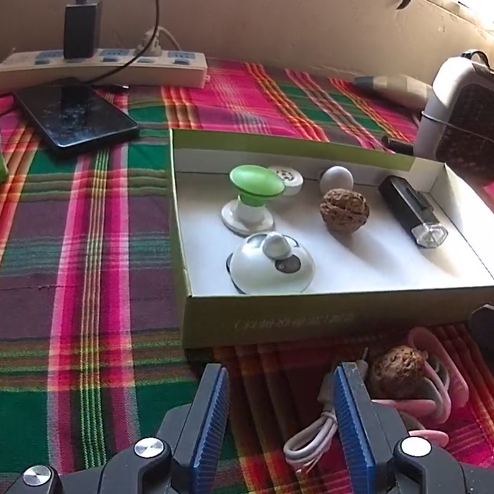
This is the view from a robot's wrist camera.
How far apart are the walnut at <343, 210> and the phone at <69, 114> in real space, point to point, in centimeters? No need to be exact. Roughly 24 cm in a straight line.
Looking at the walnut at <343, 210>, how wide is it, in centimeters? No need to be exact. 3 cm or so.
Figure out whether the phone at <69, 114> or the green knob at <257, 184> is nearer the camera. The green knob sits closer.
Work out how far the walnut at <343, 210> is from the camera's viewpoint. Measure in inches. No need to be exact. It's 9 in away.
